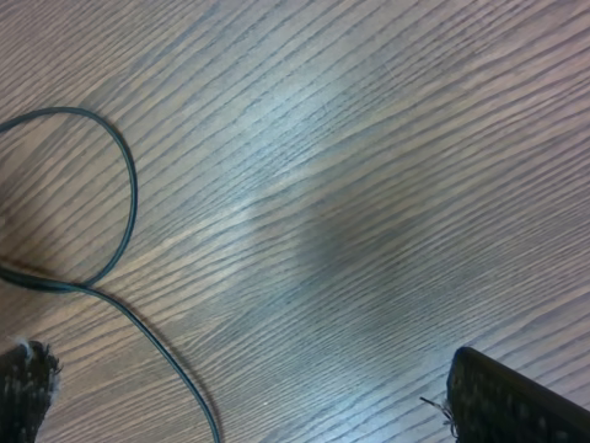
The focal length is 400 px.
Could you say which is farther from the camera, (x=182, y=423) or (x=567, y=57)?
(x=182, y=423)

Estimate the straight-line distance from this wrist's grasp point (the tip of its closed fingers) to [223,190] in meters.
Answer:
0.197

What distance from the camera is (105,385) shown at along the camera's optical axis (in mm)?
302

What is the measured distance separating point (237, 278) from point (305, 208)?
0.070 m

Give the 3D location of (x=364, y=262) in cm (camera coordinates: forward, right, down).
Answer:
(28.0, 4.7, 2.8)

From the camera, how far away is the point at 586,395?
0.936ft

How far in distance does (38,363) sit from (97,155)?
0.231m

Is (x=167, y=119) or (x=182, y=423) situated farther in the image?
(x=182, y=423)

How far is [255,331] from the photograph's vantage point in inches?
11.43

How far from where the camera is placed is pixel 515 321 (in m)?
0.281

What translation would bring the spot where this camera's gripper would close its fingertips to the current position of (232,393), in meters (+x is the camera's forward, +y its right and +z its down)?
(0.203, -0.038, 0.095)

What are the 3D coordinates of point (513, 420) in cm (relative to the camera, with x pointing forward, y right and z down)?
(7.7, 4.0, 3.7)

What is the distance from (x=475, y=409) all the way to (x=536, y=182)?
0.733 ft

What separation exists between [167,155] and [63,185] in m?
0.085

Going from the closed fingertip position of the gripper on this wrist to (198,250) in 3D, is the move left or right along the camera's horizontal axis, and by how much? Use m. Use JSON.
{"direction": "left", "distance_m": 0.061}

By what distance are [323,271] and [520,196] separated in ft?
0.444

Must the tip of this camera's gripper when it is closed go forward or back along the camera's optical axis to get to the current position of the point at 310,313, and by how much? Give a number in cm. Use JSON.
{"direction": "forward", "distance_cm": 19.2}

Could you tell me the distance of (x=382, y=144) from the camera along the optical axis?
10.61 inches

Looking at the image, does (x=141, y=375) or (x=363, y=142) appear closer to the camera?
(x=363, y=142)

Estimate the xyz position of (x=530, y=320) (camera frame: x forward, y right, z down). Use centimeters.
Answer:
(28.0, 15.6, 6.6)

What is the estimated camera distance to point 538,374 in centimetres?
28.5

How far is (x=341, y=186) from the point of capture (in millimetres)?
274

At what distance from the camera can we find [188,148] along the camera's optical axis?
0.904 ft

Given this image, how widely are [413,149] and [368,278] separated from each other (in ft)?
0.301

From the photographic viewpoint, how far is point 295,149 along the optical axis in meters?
0.273
